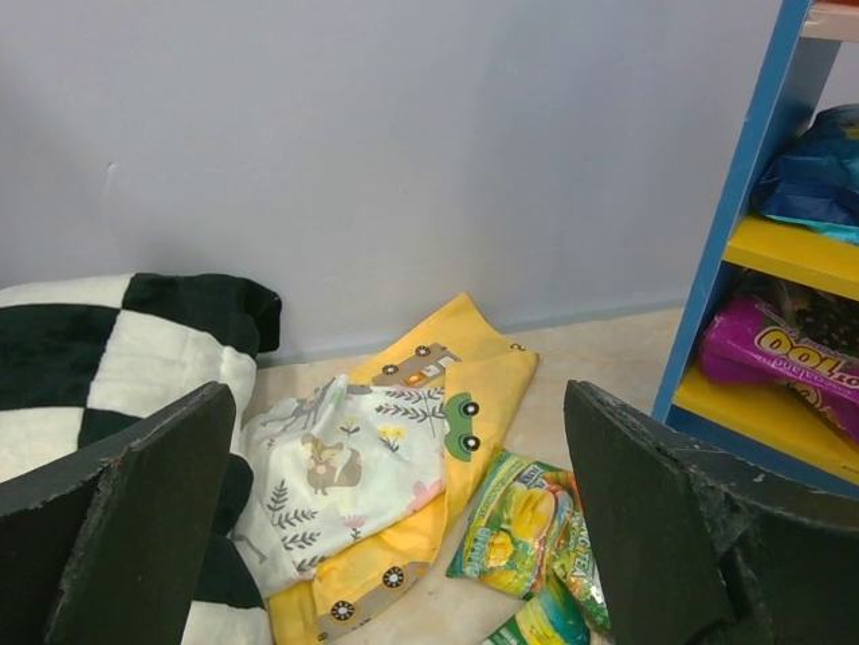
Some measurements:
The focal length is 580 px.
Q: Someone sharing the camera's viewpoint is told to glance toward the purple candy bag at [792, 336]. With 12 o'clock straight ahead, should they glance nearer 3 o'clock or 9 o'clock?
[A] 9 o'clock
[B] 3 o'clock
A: B
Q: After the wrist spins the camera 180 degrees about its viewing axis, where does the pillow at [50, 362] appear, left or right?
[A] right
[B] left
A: A
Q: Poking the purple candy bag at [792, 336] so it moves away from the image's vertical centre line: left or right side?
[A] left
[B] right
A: A
